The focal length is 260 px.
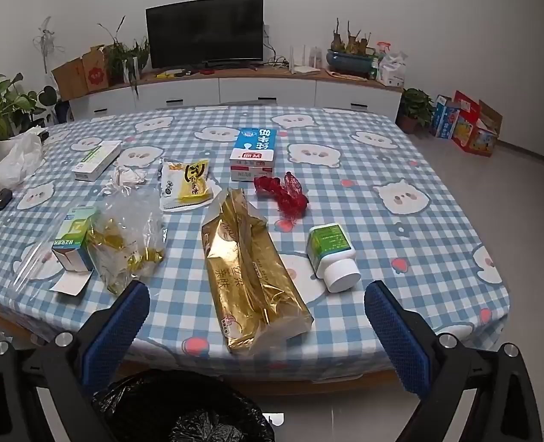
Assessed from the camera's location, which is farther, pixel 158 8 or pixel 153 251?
pixel 158 8

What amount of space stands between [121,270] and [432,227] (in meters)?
0.418

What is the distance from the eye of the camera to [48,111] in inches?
51.04

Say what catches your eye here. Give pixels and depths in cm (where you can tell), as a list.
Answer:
- yellow snack wrapper (187, 184): 39.4 cm
- blue-and-white milk carton (255, 152): 39.6 cm
- crumpled clear bag (129, 240)
- long gold foil packet (249, 270): 21.3 cm
- white bottle (332, 253): 26.2 cm

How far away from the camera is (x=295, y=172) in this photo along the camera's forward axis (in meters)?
0.431

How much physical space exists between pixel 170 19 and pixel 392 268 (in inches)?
67.48

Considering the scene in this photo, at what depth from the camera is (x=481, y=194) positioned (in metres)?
1.259

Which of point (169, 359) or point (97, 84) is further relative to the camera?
point (97, 84)

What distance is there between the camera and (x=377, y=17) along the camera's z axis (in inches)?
49.14

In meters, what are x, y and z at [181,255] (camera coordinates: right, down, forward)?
(-0.107, 0.042, 0.302)

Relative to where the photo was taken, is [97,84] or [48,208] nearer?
[48,208]

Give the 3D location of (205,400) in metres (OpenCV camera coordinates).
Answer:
(-0.131, 0.371, 0.440)

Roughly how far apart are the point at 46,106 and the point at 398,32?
8.338ft

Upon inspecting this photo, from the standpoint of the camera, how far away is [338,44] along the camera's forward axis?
1.343 metres

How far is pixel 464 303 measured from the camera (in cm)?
25.6

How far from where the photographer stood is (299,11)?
125.2 cm

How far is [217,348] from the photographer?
0.226 metres

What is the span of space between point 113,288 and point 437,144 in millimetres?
2127
